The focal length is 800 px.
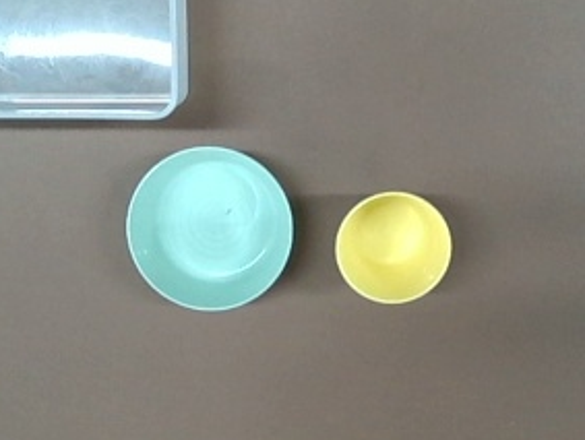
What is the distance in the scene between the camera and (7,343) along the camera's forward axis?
0.640 m

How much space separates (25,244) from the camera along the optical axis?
629 millimetres

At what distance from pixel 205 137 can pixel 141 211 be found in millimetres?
74

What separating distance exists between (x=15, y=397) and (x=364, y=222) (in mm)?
311

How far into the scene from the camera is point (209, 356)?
637 millimetres

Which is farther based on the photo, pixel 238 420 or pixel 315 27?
pixel 238 420

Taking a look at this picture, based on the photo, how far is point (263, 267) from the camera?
0.605 m

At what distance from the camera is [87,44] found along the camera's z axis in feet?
1.991

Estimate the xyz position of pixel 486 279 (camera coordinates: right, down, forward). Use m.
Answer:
(0.152, 0.047, 0.620)

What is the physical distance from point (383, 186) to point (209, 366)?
19.7cm

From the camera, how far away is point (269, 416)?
2.106ft

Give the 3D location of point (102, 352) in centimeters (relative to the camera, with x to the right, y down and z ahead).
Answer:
(-14.9, 10.4, 63.9)

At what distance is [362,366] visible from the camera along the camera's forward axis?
0.634m

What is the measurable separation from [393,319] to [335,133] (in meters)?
0.152

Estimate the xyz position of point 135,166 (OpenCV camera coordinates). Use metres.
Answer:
(-0.119, -0.041, 0.619)

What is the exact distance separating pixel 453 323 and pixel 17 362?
346 millimetres

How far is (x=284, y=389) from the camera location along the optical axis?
63.8 cm

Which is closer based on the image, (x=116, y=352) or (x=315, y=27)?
(x=315, y=27)

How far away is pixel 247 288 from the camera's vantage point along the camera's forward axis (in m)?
0.600

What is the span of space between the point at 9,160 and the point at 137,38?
0.136 meters
